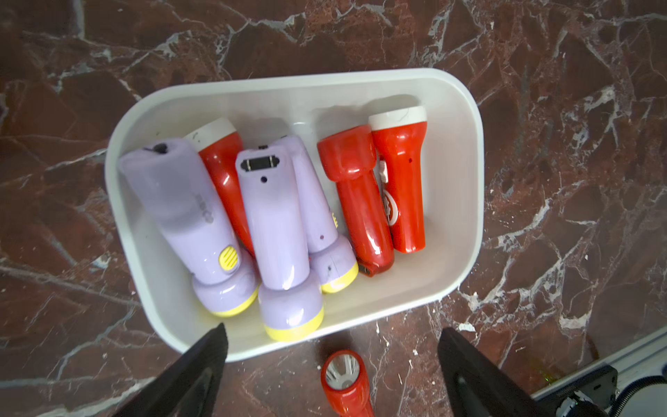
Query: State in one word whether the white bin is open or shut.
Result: Open
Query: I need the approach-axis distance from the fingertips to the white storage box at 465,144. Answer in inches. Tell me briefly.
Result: Estimated 4.9 in.
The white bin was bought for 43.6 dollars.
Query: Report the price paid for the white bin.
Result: The white bin cost 43.6 dollars.
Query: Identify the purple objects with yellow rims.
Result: They are flashlights.
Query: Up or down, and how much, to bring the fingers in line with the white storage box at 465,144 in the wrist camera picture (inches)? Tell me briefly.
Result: Offset is 1.8 in up.
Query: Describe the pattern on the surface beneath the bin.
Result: brown marble with pale veins
